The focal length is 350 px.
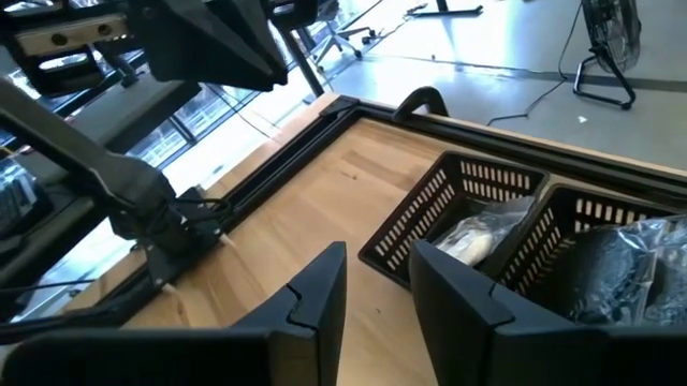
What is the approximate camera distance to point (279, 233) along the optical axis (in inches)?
19.46

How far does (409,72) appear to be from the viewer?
99.62 inches

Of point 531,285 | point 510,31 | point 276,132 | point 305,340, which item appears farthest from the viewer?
point 510,31

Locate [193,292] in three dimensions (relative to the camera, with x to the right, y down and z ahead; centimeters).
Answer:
(-22.0, 13.9, 48.6)

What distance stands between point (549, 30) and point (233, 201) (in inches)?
90.97

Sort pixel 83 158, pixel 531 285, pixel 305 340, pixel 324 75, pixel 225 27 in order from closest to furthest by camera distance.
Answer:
pixel 305 340, pixel 225 27, pixel 531 285, pixel 83 158, pixel 324 75

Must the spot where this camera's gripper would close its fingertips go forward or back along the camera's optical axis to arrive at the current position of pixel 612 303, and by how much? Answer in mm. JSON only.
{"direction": "forward", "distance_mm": 93}

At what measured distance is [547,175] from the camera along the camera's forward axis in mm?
299

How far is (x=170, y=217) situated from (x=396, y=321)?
0.36m

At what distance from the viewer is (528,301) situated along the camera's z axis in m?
0.07

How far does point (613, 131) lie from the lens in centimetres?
139.7

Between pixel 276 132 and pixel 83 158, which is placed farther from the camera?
pixel 276 132

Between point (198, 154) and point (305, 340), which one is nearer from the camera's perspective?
point (305, 340)

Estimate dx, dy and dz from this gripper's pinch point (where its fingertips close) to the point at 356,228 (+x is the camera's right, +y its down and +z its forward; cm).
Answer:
(-0.2, 2.6, 32.4)

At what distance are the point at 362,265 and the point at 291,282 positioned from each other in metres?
0.32

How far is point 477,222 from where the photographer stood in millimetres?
318

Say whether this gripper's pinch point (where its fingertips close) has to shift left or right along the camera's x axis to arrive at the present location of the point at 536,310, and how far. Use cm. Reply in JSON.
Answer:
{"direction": "right", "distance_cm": 2.3}

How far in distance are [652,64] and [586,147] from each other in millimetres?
568

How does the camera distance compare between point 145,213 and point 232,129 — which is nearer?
point 145,213

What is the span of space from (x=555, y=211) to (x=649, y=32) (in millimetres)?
2082

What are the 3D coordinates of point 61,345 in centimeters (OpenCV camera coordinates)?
(-2.8, 1.5, 3.4)

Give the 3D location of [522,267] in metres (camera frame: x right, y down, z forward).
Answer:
(0.136, 0.059, 0.274)

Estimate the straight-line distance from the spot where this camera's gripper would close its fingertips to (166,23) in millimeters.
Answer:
163

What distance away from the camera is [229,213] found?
0.56 meters

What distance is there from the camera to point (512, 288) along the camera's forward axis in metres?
0.27

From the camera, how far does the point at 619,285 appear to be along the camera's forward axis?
20.5cm

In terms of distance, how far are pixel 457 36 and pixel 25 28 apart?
2834 mm
